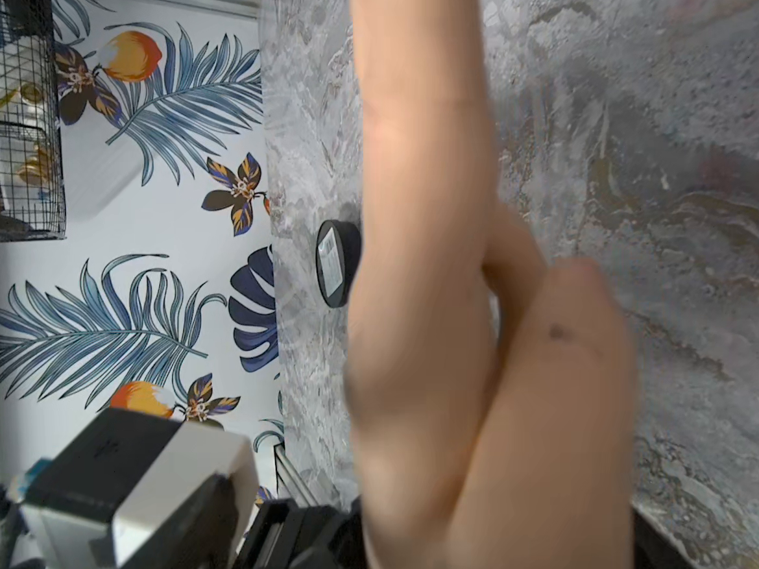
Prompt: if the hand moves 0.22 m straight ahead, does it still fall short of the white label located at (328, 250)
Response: yes

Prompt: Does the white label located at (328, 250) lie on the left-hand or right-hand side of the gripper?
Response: left

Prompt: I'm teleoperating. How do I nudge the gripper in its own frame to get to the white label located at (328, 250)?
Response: 0.081 m left, 0.104 m down, 0.324 m forward

